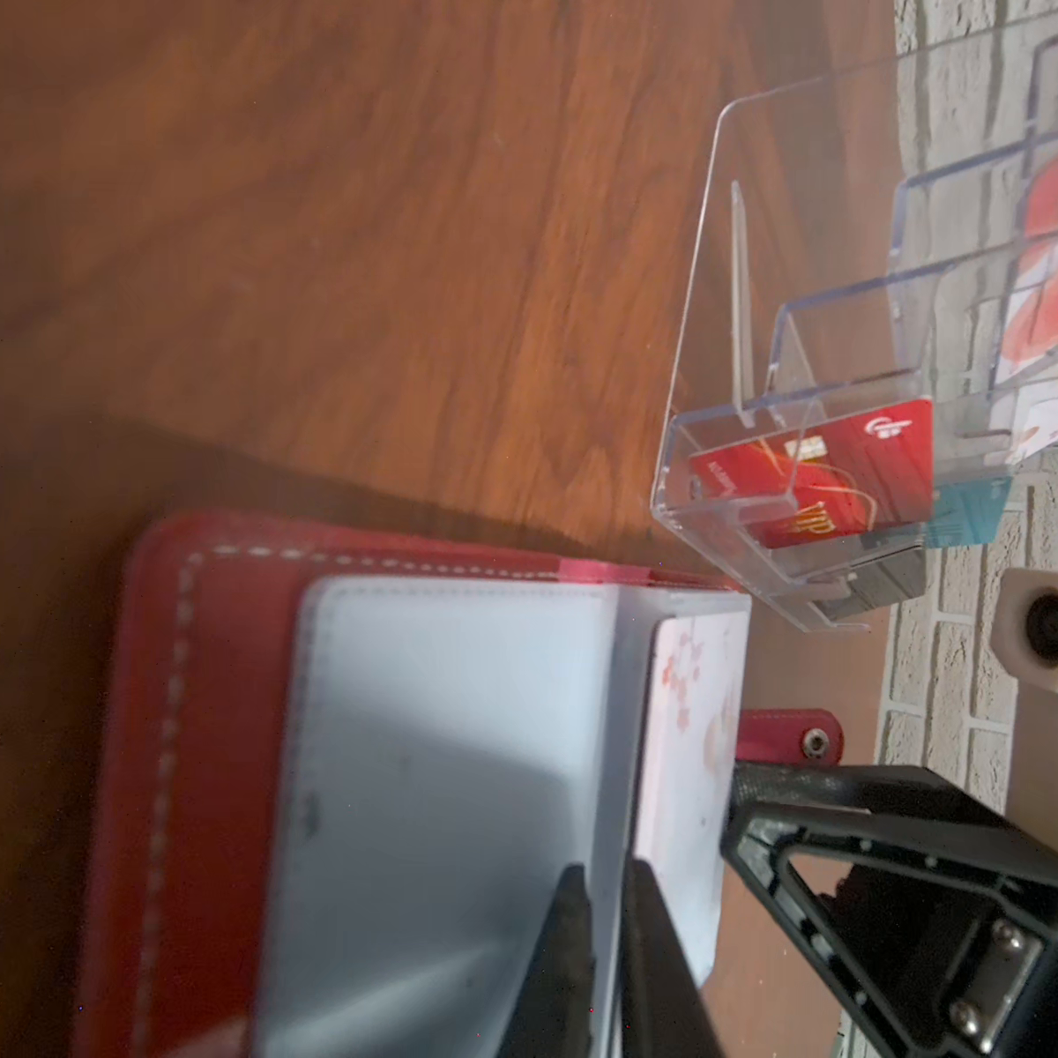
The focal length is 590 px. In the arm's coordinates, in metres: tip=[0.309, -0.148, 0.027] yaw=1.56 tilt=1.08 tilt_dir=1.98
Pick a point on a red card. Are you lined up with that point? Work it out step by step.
Red card: pixel (857, 482)
Going straight down, the gripper lands at: (518, 860)
Gap right in the picture ≈ 0.097 m
Gap up in the picture ≈ 0.061 m
Picture right, in the arm's axes = (cos(yaw), sin(yaw)) = (cos(1.56), sin(1.56)) = (0.011, 1.000)
Picture up, in the arm's axes = (-sin(yaw), cos(yaw)) = (-1.000, 0.011)
Move = gap right × picture right + gap up × picture up = 0.097 × (0.011, 1.000) + 0.061 × (-1.000, 0.011) = (-0.060, 0.098) m
Goal = tip + move = (0.309, -0.148) + (-0.060, 0.098) = (0.249, -0.050) m
Length of the move = √((-0.060)² + 0.098²) = 0.115 m
Lined up (within 0.02 m)? 0.115 ≥ 0.02, so no
